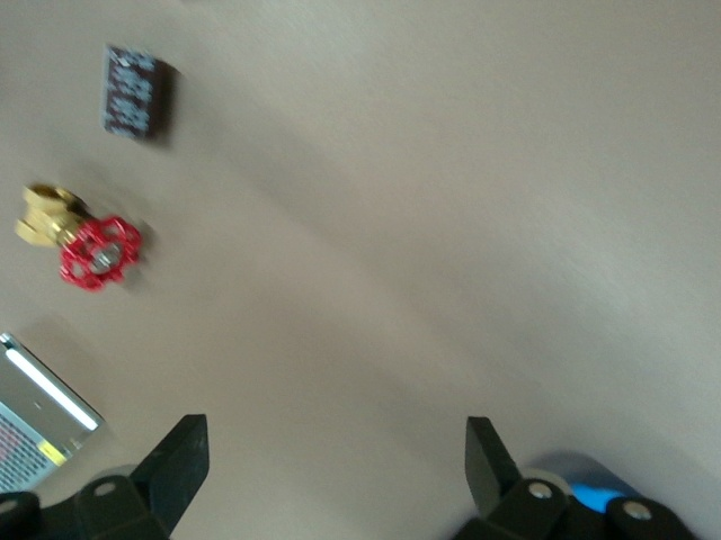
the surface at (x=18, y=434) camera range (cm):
31
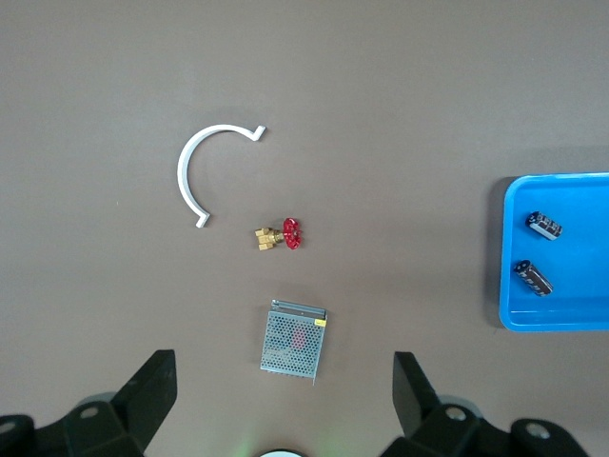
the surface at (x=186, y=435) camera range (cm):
71
